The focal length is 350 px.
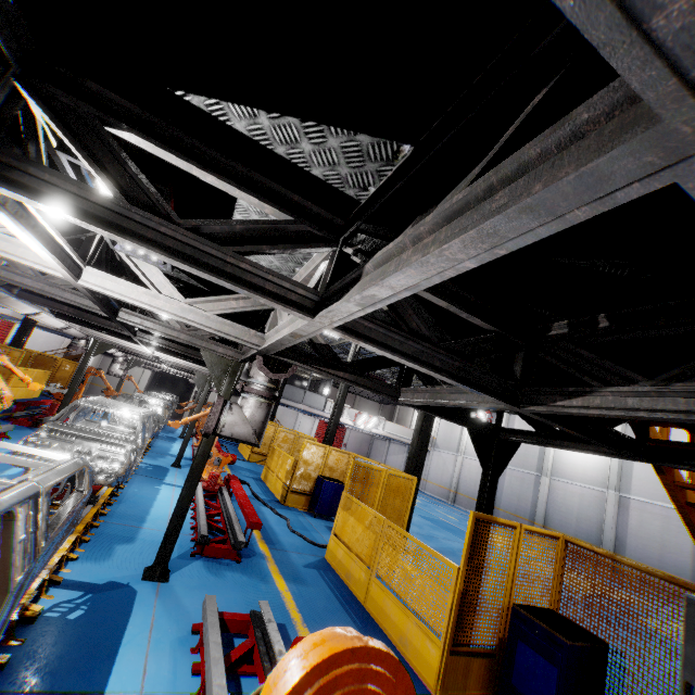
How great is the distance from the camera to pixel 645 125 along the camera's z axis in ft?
2.08

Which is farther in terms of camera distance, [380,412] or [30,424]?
[380,412]

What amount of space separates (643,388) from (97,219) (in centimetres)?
349

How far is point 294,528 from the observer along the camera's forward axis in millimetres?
9531

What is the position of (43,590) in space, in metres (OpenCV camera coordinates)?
(-3.53, 2.82, 4.04)

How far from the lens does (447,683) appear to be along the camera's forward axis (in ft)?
14.8

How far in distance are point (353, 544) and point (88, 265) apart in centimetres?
676

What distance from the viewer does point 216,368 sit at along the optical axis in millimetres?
5824

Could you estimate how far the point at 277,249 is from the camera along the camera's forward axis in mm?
2277

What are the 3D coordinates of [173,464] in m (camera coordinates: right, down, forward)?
(-6.21, 4.16, 12.38)

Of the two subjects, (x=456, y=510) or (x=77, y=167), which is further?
(x=456, y=510)

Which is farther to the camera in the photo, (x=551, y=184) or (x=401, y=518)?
(x=401, y=518)

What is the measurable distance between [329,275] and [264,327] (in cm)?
249

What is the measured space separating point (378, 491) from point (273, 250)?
787 cm

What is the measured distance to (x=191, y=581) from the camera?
532 centimetres

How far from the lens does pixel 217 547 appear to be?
247 inches

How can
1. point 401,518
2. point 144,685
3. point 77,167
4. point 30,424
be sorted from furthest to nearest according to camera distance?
point 30,424
point 401,518
point 144,685
point 77,167

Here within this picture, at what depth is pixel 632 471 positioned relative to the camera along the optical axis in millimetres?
18781

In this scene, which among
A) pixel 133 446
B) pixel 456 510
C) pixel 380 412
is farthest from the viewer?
pixel 380 412

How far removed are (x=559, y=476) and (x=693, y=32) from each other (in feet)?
87.4

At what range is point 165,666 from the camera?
359cm

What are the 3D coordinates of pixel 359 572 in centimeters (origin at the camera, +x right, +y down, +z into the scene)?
(24, 434, 669)

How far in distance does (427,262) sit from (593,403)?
2166mm
